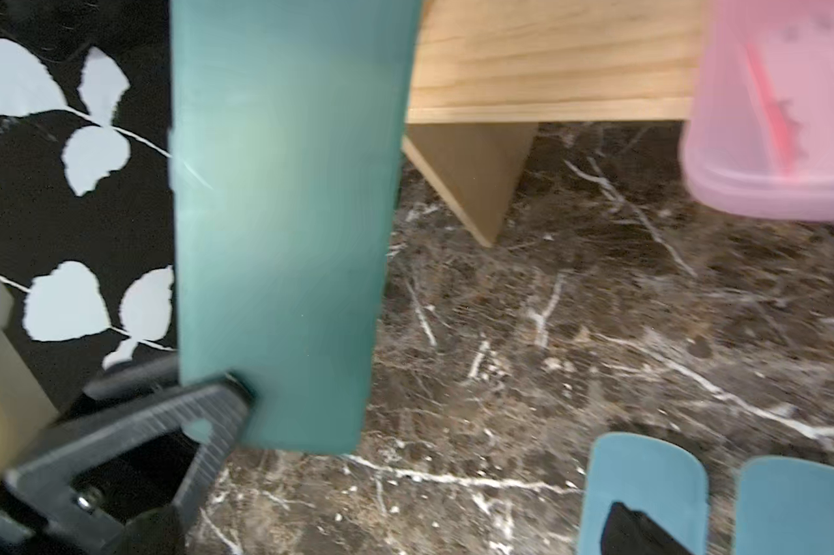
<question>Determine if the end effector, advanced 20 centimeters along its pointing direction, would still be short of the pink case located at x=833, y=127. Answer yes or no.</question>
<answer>No</answer>
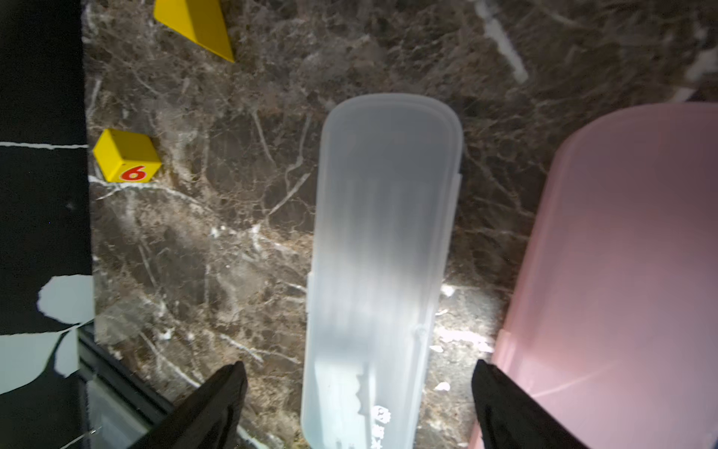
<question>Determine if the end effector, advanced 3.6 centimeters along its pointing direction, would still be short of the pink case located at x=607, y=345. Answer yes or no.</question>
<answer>No</answer>
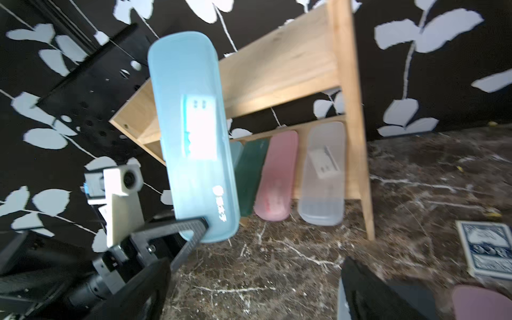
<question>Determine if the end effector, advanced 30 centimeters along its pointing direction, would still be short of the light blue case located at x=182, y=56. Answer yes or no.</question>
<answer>No</answer>
